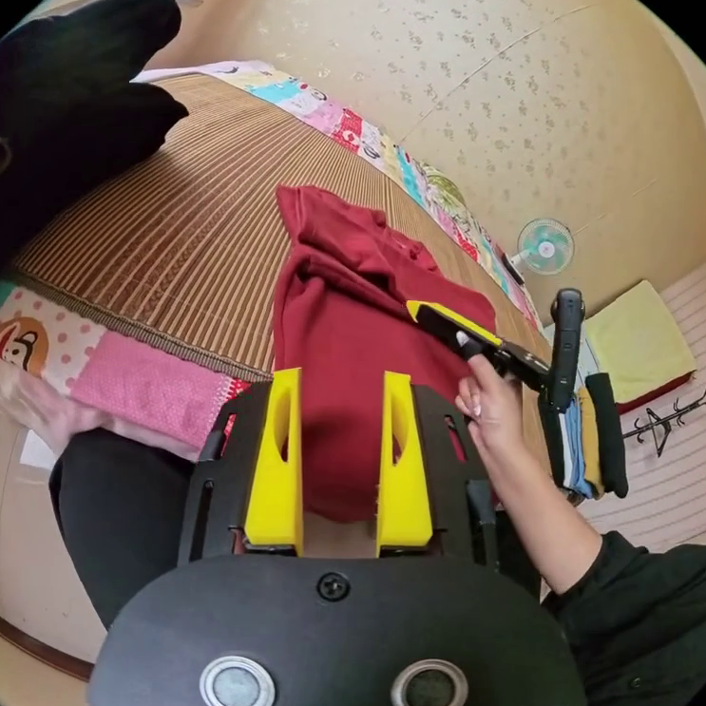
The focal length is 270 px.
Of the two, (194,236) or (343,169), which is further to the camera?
(343,169)

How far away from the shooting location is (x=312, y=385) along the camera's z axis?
0.893 feet

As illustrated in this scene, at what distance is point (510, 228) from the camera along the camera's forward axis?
1.834 meters

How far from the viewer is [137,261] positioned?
22.3 centimetres

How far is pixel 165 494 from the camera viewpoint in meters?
0.169

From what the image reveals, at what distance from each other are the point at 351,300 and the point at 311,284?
0.072m

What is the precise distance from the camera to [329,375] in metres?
0.292

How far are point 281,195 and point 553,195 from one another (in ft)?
7.227

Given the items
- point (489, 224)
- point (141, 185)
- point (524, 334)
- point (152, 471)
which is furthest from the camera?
point (489, 224)

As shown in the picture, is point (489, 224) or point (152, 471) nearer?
point (152, 471)

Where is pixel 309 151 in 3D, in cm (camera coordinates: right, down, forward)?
(-11.4, -55.3, 61.7)

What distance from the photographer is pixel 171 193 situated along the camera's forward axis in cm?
28.7

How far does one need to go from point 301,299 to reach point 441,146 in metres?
1.824

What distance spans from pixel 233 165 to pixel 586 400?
1.109 m

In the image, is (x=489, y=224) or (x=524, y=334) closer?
(x=524, y=334)

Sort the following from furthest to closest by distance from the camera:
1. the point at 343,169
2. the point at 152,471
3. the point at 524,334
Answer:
the point at 524,334, the point at 343,169, the point at 152,471

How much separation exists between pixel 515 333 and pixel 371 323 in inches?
37.27

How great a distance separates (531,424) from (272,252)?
83.5 centimetres

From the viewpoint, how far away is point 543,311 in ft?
8.143

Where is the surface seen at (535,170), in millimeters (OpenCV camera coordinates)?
(1297, -1333, 1413)

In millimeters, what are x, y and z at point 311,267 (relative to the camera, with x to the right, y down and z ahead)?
(-54, -112, 339)

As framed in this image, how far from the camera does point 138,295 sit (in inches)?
8.31

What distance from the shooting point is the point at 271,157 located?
0.484 metres
